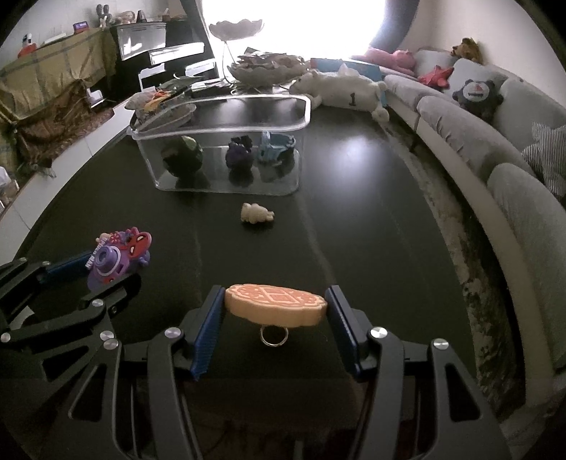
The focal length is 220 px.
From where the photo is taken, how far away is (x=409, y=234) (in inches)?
9.22

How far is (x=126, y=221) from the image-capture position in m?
0.253

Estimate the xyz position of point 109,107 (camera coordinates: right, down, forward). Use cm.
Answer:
(-125.8, -90.4, 105.3)

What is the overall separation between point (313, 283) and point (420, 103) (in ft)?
4.277

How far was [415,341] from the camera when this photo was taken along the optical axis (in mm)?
152

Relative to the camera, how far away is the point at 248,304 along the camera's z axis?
98mm

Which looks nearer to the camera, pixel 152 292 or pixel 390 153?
pixel 152 292

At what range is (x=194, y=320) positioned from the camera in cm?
8.2

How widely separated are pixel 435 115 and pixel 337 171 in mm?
952

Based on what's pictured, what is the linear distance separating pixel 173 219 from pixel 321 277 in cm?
18.9

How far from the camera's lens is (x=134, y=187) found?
304mm

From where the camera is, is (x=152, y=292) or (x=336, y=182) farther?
(x=336, y=182)

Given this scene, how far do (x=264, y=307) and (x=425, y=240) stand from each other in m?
0.225

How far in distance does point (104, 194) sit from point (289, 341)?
0.386 meters

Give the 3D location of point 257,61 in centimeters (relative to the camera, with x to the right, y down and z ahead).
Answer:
(-7.9, -54.9, 56.5)

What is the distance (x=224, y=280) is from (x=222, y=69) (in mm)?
2956

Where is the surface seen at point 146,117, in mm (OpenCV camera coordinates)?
(-349, -293, 437)

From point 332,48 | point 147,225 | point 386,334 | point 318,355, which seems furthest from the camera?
point 332,48

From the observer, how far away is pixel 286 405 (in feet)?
0.413

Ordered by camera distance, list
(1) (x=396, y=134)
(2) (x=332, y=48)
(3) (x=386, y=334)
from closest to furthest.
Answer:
(3) (x=386, y=334), (1) (x=396, y=134), (2) (x=332, y=48)

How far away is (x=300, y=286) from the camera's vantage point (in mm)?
195

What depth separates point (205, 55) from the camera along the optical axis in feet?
6.217

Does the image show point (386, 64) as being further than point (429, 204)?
Yes
